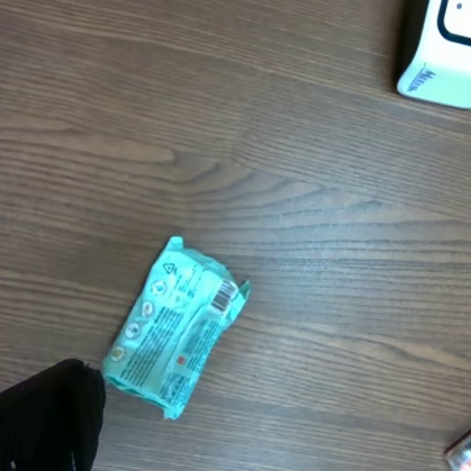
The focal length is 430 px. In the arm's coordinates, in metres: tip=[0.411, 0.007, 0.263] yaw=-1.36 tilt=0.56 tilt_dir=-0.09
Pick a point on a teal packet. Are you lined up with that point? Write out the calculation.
Teal packet: pixel (192, 298)
Going straight down, the gripper lands at: (238, 301)
Gap right in the picture ≈ -0.035 m
Gap up in the picture ≈ 0.001 m
Picture right, in the arm's axes = (cos(yaw), sin(yaw)) = (cos(-1.36), sin(-1.36)) = (0.209, -0.978)
Picture up, in the arm's axes = (-sin(yaw), cos(yaw)) = (0.978, 0.209)
Move = gap right × picture right + gap up × picture up = -0.035 × (0.209, -0.978) + 0.001 × (0.978, 0.209) = (-0.006, 0.034) m
Goal = tip + move = (0.411, 0.007) + (-0.006, 0.034) = (0.405, 0.041) m
Distance to move = √((-0.006)² + 0.034²) = 0.035 m
Lined up (within 0.02 m)? 0.035 ≥ 0.02, so no
